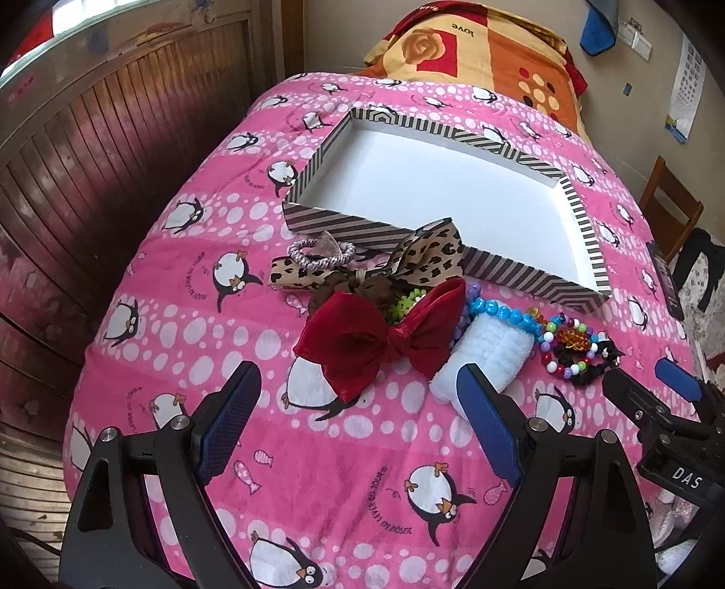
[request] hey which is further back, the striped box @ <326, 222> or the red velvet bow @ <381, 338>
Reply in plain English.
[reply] For the striped box @ <326, 222> versus the red velvet bow @ <381, 338>, the deeper object is the striped box.
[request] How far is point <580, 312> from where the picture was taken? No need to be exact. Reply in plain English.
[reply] The range from the camera to point <580, 312> is 230 mm.
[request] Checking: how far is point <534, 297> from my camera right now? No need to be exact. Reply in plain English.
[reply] The distance between the camera and point <534, 297> comes out to 234 mm.
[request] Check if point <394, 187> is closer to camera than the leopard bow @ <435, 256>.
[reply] Nope
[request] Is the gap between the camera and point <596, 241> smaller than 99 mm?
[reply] Nope
